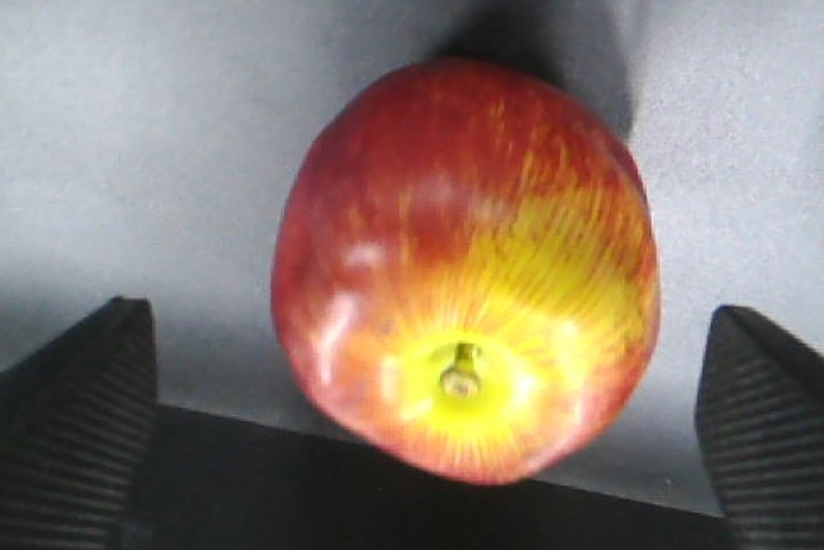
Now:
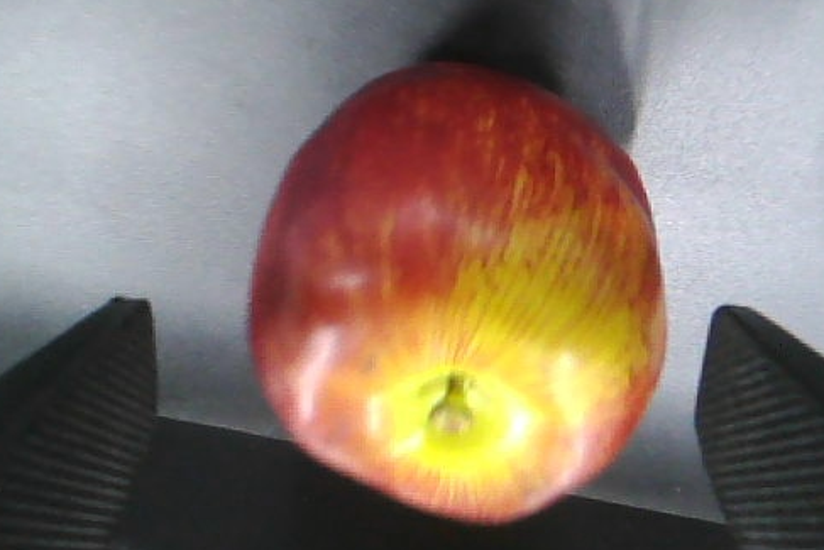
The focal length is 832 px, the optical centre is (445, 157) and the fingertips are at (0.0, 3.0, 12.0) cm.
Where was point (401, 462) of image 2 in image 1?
[412, 425]
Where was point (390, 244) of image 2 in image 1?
[408, 216]
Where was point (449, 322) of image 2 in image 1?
[461, 288]
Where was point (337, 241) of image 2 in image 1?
[359, 213]
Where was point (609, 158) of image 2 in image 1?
[610, 147]
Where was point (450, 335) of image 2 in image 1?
[462, 301]
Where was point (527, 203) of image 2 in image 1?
[533, 182]
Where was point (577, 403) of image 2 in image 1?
[577, 369]
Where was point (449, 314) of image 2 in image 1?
[461, 281]
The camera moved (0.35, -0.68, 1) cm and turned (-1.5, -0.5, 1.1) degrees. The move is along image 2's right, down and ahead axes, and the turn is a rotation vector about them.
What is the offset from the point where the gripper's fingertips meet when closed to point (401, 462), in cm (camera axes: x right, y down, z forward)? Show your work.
Same point in image 1: (412, 425)
Lens distortion: small
With the camera's turn undone = (412, 425) rotated by (1.5, 0.5, -1.1) degrees = (424, 402)
Parallax in y = 402 - 462 = -60 px
Pixels from centre = 402 - 157 = 245 px
Depth = (focal length * move down - pixels from centre * move ahead) / parallax = (832 * (-0.68) - 245 * 1) / (-60) = (-565.76 - 245) / (-60) = -810.76 / (-60) = 13.5 cm
Right of the camera = (x - centre x) * depth / focal length = (401 - 445) * 13.5 / 832 = -0.7 cm
Down from the camera = (y - centre y) * depth / focal length = (462 - 157) * 13.5 / 832 = 4.9 cm
Offset = (right, down, depth) - fingertips = (-0.7, 4.9, 13.5) - (0.0, 3.0, 12.0) = (-0.7, 1.9, 1.5) cm
Between the fingers? no
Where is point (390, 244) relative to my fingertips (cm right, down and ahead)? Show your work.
Same point in image 1: (408, 216)
Lens distortion: small
With the camera's turn undone = (408, 216) rotated by (1.5, 0.5, -1.1) degrees = (416, 195)
Parallax in y = 195 - 244 = -49 px
Pixels from centre = 195 - 157 = 38 px
Depth = (focal length * move down - pixels from centre * move ahead) / parallax = (832 * (-0.68) - 38 * 1) / (-49) = (-565.76 - 38) / (-49) = -603.76 / (-49) = 12.3 cm
Right of the camera = (x - centre x) * depth / focal length = (390 - 445) * 12.3 / 832 = -0.8 cm
Down from the camera = (y - centre y) * depth / focal length = (244 - 157) * 12.3 / 832 = 1.3 cm
Offset = (right, down, depth) - fingertips = (-0.8, 1.3, 12.3) - (0.0, 3.0, 12.0) = (-0.8, -1.7, 0.3) cm
Between the fingers? maybe
